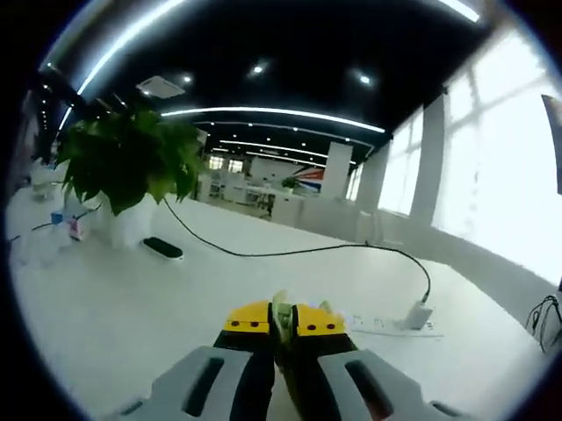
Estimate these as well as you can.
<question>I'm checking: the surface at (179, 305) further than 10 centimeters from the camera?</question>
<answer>yes</answer>
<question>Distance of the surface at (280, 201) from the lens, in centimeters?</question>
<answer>around 299.0 centimeters</answer>
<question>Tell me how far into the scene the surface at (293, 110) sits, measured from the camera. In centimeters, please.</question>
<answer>around 364.2 centimeters</answer>
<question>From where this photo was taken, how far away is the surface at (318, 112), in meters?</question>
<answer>around 3.665 meters</answer>
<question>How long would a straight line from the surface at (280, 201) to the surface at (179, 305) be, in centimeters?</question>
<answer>around 280.0 centimeters</answer>
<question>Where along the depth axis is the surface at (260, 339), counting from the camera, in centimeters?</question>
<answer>around 6.5 centimeters</answer>
